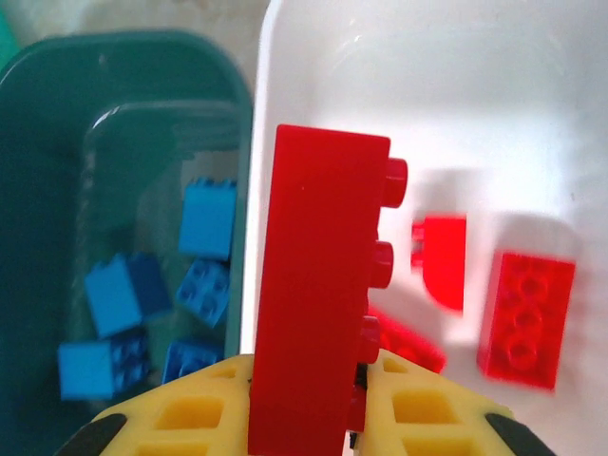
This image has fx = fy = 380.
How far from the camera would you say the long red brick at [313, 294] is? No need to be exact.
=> Approximately 6 centimeters.
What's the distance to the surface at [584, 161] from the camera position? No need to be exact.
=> Approximately 18 centimeters.
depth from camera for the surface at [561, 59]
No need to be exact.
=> Approximately 19 centimeters.
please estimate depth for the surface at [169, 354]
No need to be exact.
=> Approximately 22 centimeters.
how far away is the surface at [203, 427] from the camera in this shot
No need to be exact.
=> Approximately 6 centimeters.
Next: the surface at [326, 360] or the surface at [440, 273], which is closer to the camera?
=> The surface at [326, 360].
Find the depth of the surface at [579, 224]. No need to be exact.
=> Approximately 19 centimeters.
